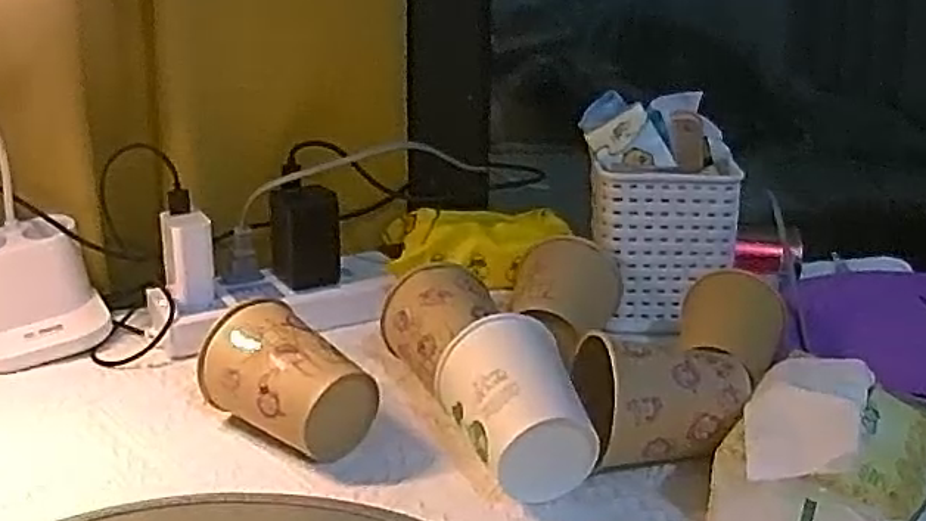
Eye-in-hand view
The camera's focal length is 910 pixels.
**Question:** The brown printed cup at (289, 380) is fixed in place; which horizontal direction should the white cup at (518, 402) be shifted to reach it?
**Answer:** Left

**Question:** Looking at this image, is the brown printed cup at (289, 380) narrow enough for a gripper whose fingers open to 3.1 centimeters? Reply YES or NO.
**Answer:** NO

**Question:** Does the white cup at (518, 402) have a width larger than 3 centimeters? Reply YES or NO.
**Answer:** YES

